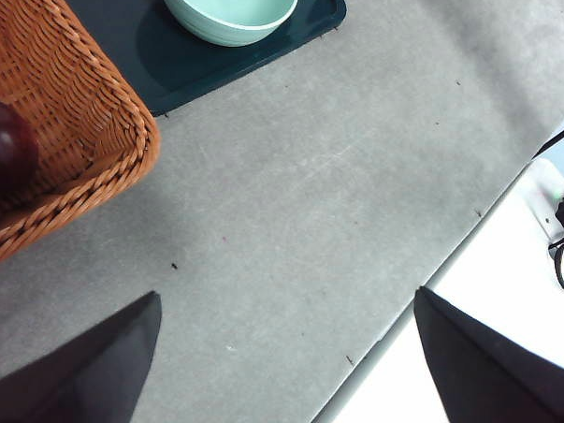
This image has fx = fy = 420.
(1) Is the red fruit still farther away than 0.09 meters along the line the tool tip is pointing?
Solution: Yep
(2) to get to the basket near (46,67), which way does the gripper go and how far on each axis
Tell me briefly.
Solution: Roughly 0.167 meters left, 0.053 meters up and 0.198 meters forward.
(3) sideways offset the red fruit vs gripper
Tell me briefly.
Solution: 0.160 meters left or so.
(4) In the wrist-mounted camera's frame, is an up or a down shift needed to point at the red fruit? Tell me briefly.
Solution: Up.
